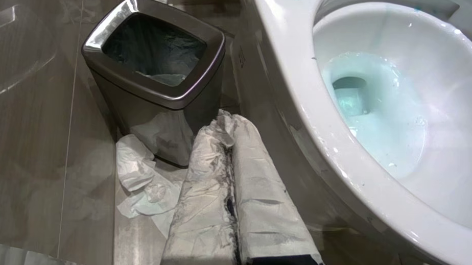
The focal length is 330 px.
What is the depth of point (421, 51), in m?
0.555
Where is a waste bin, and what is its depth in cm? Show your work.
Location: (154, 50)
Edges: (120, 130), (187, 14)
Span in pixels = √((187 − 120)² + (130 − 14)²) = 134 px
Real span ≈ 29.3 cm
Distance from the camera = focal length × real span / span in pixels = 330 × 29.3 / 134 = 72.2 cm
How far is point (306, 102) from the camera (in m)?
0.387
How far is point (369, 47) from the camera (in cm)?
58.3
